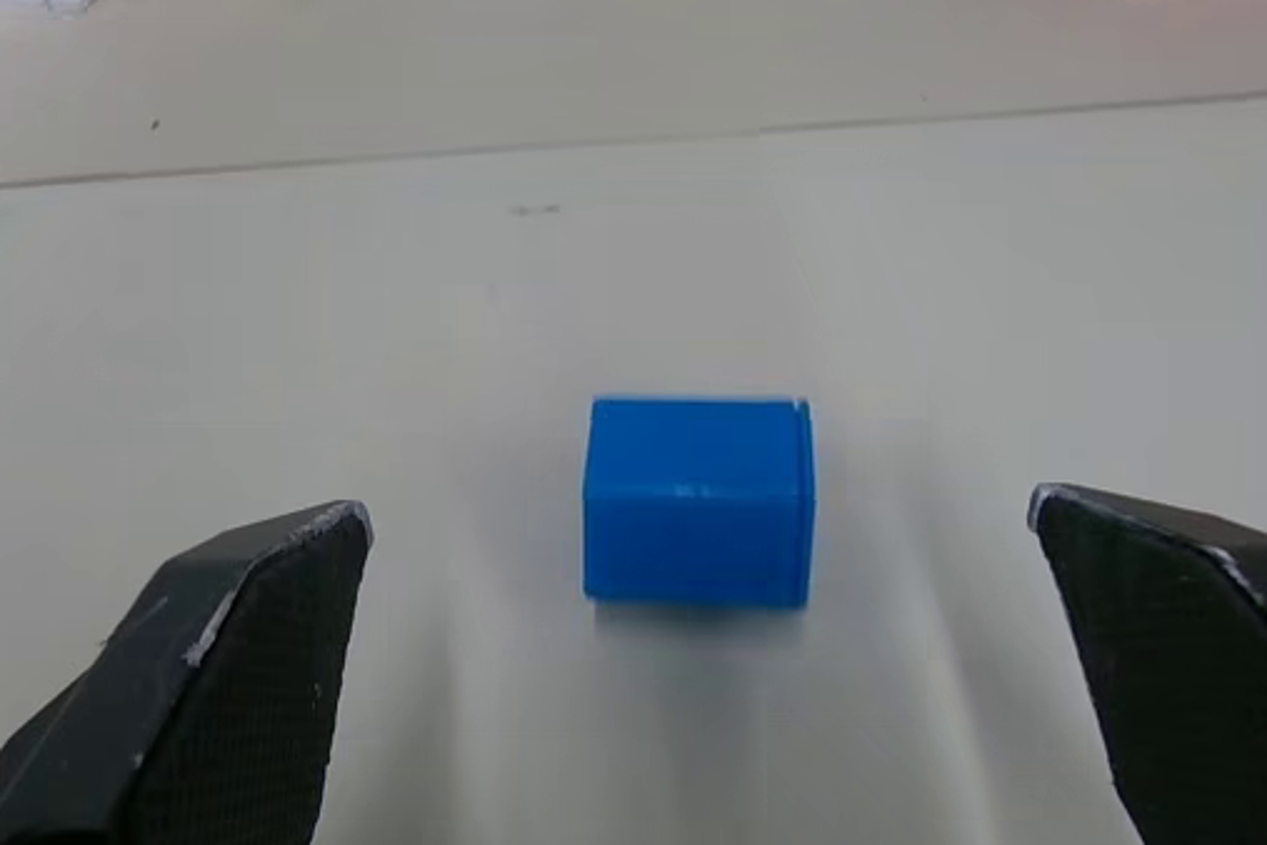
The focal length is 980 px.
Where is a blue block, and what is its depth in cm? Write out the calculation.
Location: (698, 501)
Opposite edges: (583, 500), (813, 504)
Size in the image = sqrt((813 - 583)^2 + (504 - 500)^2) = 230 px
Actual size: about 3.0 cm
Distance = focal length * actual size / size in the image = 980 * 3.0 / 230 = 12.8 cm
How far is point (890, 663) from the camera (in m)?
0.144
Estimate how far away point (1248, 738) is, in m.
0.068
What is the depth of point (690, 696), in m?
0.142
